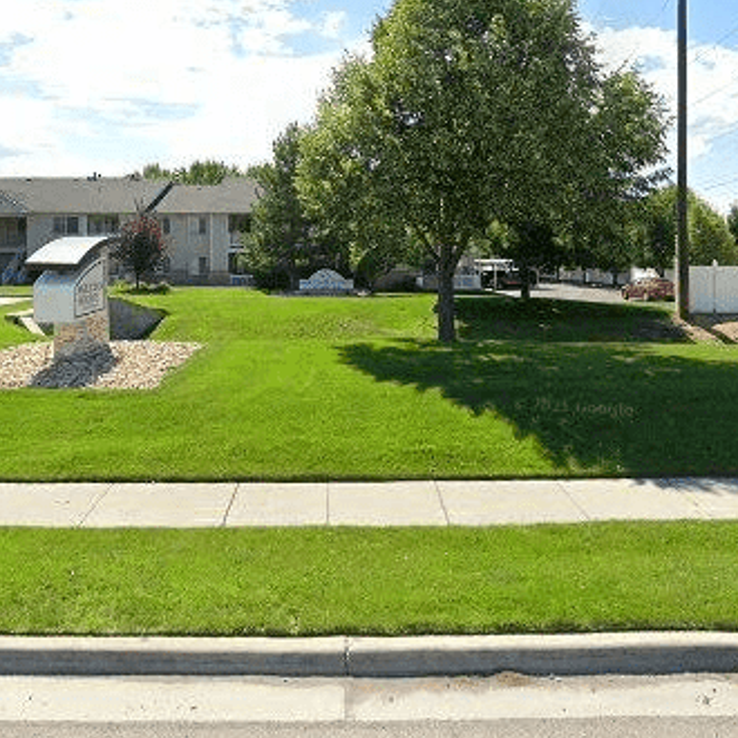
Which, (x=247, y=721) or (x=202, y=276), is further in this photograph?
(x=202, y=276)

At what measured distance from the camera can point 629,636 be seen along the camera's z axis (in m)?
5.25

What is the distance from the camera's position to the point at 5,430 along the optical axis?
9.96 m

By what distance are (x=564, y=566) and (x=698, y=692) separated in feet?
4.54

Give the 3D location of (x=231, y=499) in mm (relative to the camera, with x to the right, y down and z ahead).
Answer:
(-1368, 1242, 8012)

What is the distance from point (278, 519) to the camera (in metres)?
7.41

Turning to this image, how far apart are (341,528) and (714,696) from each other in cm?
317

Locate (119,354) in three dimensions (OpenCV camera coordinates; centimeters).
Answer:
(-437, -30, 1370)

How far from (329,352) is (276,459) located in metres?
5.10

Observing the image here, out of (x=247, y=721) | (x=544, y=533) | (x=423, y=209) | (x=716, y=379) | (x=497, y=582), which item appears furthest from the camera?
(x=423, y=209)

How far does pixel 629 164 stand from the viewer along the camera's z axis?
72.3 ft

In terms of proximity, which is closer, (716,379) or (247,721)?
(247,721)

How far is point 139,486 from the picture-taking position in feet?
27.7

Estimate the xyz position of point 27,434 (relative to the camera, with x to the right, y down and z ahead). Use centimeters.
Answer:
(-424, 78, 983)

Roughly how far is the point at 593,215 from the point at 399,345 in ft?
17.2

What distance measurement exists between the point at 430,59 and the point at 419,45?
373mm

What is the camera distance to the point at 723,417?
10333 millimetres

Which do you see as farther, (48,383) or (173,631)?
(48,383)

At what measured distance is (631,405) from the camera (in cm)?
1057

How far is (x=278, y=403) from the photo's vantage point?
35.2 feet

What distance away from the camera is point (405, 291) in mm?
43911

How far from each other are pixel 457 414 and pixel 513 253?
768 inches

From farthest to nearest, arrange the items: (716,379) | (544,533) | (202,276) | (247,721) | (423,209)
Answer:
(202,276) > (423,209) > (716,379) > (544,533) > (247,721)
